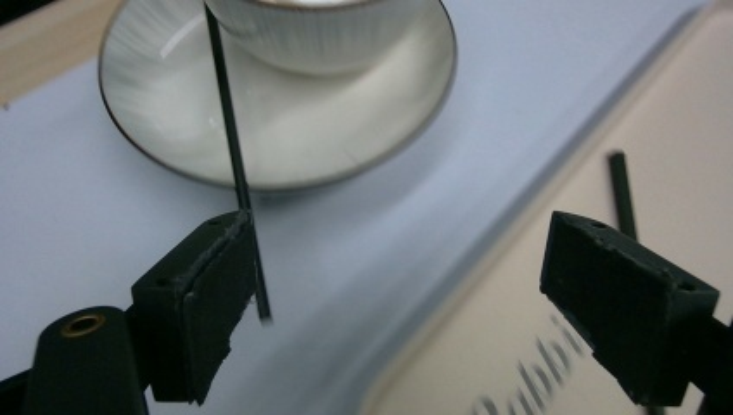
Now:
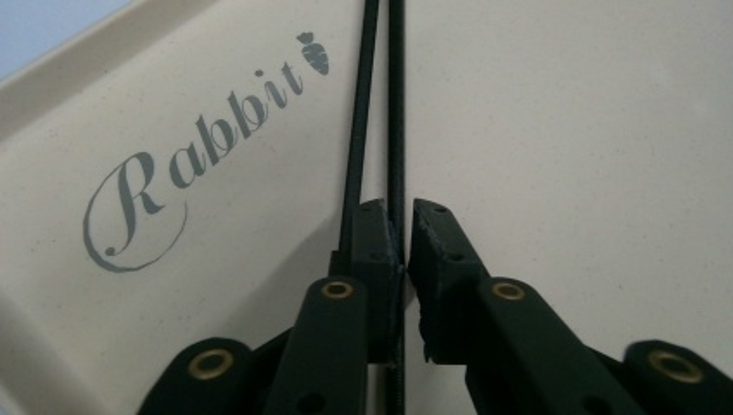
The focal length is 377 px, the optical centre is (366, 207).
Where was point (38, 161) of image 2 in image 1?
[406, 401]
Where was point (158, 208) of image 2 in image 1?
out of view
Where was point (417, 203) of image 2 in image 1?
on the gripper
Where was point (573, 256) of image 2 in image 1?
out of view
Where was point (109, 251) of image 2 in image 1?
out of view
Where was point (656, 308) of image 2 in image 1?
out of view
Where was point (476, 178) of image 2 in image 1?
out of view
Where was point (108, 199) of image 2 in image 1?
out of view
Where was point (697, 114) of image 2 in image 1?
out of view
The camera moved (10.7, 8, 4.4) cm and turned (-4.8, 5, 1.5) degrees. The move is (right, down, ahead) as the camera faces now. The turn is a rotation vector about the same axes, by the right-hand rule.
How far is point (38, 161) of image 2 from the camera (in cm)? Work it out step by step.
Match in image 1: (406, 401)
Lens distortion: small
With the camera's turn undone = (406, 401) rotated by (4.8, -5, -1.5) degrees = (376, 361)
Shift in x = 376 - 38 = 338 px
Pixels from centre = 376 - 366 = 10 px
Depth = (focal length · move right - pixels from centre · move ahead) / shift = (377 · 10.7 - 10 · 4.4) / 338 = (4033.9 - 44) / 338 = 3989.9 / 338 = 11.8 cm
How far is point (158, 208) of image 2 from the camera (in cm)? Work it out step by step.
Match in image 1: out of view, so can't triangulate
Depth by eye ≈ 11.5 cm
